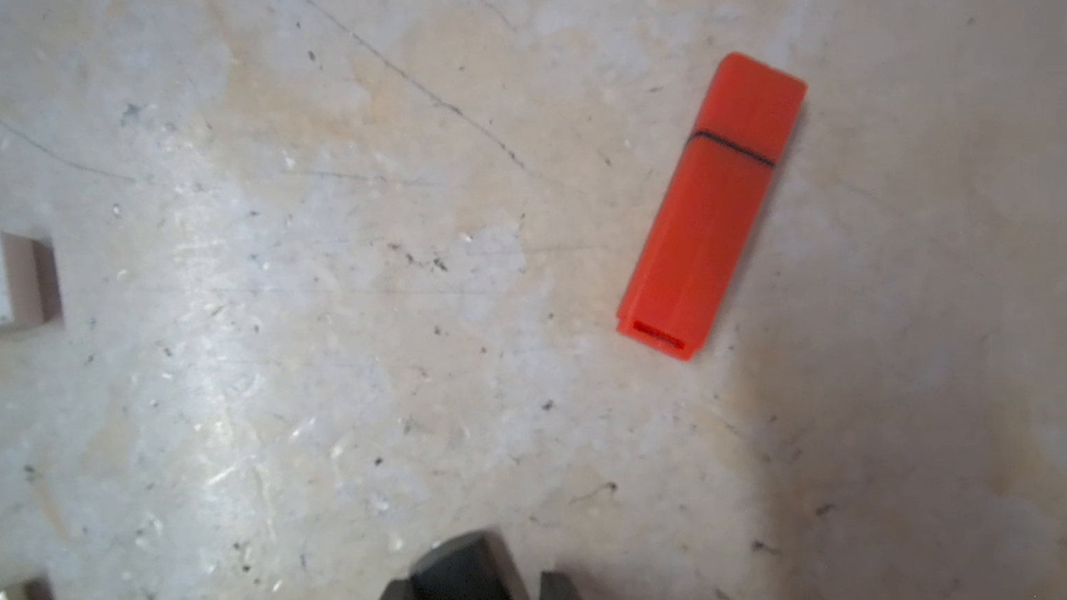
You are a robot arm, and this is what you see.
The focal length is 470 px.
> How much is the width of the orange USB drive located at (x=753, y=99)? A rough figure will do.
2 cm.
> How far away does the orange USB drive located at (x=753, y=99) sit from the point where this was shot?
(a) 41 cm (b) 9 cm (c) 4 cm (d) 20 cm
b
